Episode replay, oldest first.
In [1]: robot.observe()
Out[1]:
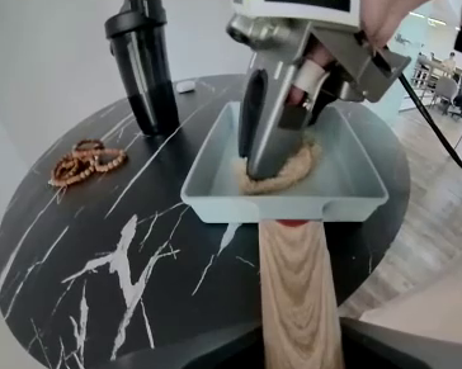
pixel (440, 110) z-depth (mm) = 2118
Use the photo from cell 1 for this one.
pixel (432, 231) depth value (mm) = 694
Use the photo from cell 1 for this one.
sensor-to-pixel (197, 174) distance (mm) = 183
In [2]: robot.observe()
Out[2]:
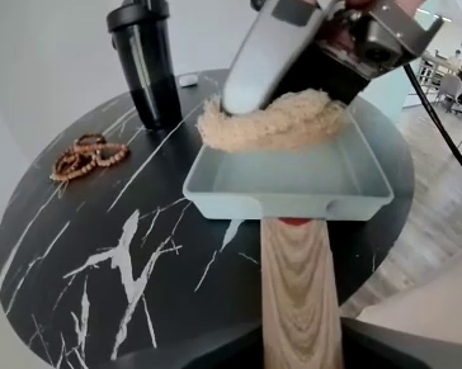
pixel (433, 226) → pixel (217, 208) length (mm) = 1328
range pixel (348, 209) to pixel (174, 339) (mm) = 154
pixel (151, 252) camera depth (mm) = 163
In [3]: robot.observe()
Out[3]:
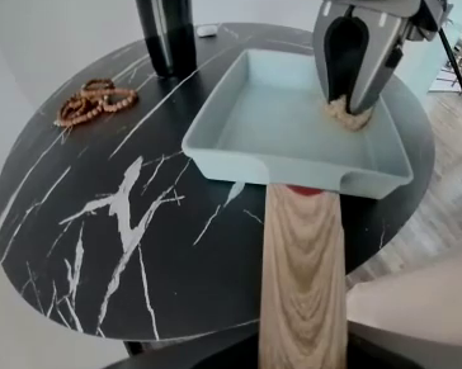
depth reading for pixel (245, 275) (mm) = 116
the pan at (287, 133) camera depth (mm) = 187
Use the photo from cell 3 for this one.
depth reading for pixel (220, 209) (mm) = 148
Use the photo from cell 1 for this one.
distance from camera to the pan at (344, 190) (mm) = 172
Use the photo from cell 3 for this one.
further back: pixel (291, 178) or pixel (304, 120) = pixel (304, 120)
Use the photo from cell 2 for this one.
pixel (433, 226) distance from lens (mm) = 703
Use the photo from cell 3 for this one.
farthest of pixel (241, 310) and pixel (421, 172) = pixel (421, 172)
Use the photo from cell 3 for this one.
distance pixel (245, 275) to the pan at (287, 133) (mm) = 139
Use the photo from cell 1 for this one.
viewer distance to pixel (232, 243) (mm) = 158
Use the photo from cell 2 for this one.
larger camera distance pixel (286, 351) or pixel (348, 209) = pixel (348, 209)
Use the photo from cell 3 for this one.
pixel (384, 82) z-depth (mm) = 135
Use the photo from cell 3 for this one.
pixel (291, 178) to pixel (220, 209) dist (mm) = 58
